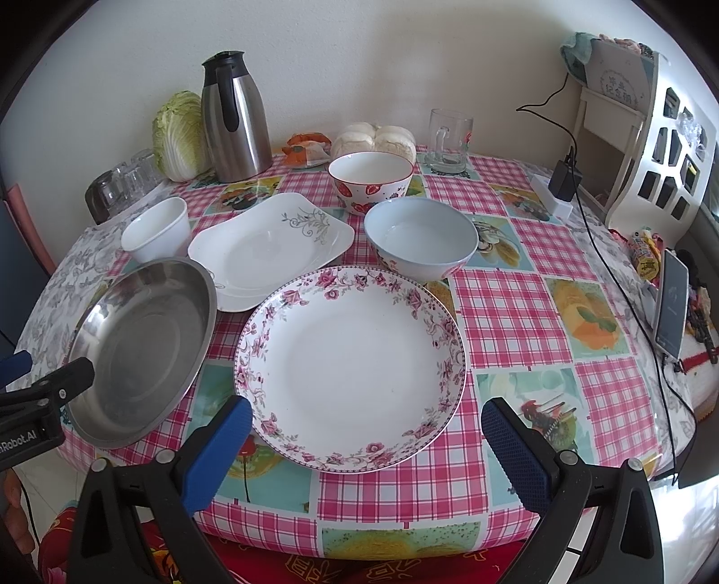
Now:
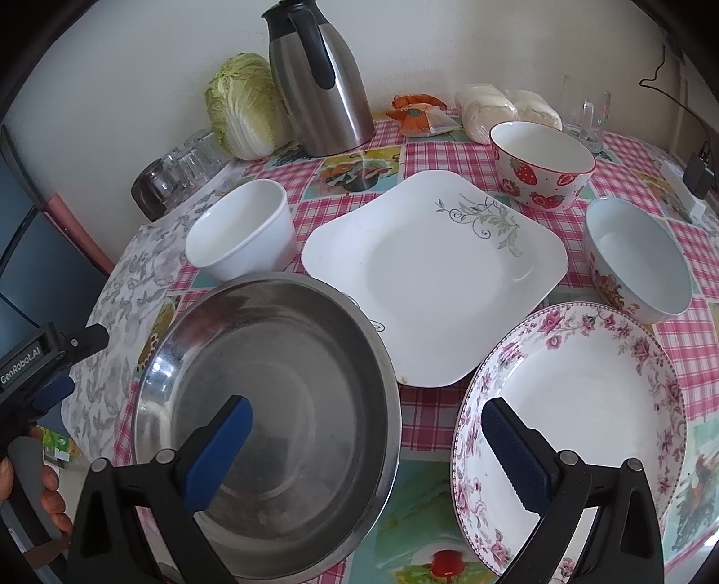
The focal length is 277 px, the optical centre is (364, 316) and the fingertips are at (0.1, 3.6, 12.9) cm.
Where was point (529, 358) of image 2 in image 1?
[310, 304]
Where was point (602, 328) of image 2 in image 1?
[374, 284]
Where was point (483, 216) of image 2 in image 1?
[310, 221]
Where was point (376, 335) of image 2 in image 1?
[213, 287]
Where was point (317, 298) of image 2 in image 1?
[191, 271]
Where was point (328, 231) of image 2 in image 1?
[208, 233]
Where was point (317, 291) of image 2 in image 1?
[191, 266]
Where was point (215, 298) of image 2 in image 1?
[134, 274]
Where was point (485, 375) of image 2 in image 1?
[269, 307]
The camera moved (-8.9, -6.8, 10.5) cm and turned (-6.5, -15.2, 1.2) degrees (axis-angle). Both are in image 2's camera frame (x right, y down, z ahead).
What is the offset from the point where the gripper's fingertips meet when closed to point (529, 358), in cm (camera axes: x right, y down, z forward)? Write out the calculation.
Match in image 1: (310, 304)
Lens distortion: too large to triangulate
Depth by eye: about 15.4 cm
Right of the camera: about 10.6 cm
Down from the camera: about 2.7 cm
Offset = (right, down, depth) - fingertips = (10.6, 2.7, 15.4) - (0.1, 3.6, 12.9) = (10.5, -0.9, 2.5) cm
Is that point where the fingertips would close? no
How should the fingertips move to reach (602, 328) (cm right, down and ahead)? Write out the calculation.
Match in image 1: (374, 284)
Lens distortion: too large to triangulate
Depth by eye: about 13.9 cm
Right of the camera: about 16.5 cm
Down from the camera: about 0.8 cm
Offset = (right, down, depth) - fingertips = (16.5, 0.8, 13.9) - (0.1, 3.6, 12.9) = (16.4, -2.8, 1.0) cm
Is that point where the fingertips would close? no
